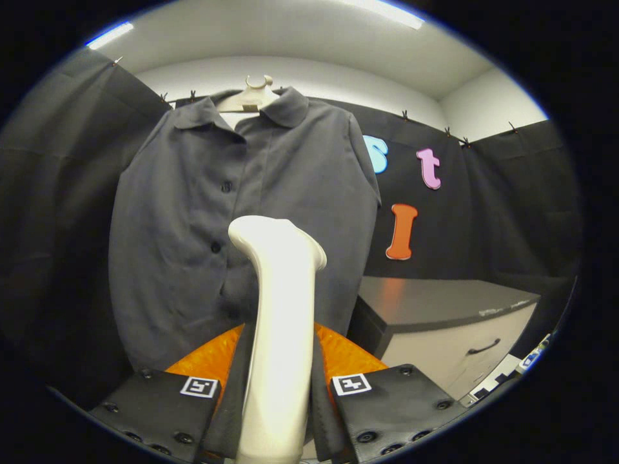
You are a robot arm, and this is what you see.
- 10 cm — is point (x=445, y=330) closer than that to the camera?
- no
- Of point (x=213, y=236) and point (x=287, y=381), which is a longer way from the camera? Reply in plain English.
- Comparing point (x=213, y=236) with point (x=287, y=381), the object at greater depth is point (x=213, y=236).
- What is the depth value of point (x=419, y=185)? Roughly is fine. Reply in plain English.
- The scene depth at point (x=419, y=185) is 107 cm.
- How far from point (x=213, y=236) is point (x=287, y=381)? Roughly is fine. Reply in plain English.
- Measured point to point, point (x=287, y=381) and point (x=213, y=236) are 26 cm apart.
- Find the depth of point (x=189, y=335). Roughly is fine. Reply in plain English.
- The z-distance from the camera to point (x=189, y=335) is 25 cm.
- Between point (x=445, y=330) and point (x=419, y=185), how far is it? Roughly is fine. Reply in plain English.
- The straight-line distance between point (x=419, y=185) and point (x=445, y=330) is 103 cm.
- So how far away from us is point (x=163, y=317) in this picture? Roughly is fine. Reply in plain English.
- The estimated depth of point (x=163, y=317) from the camera is 25 cm.
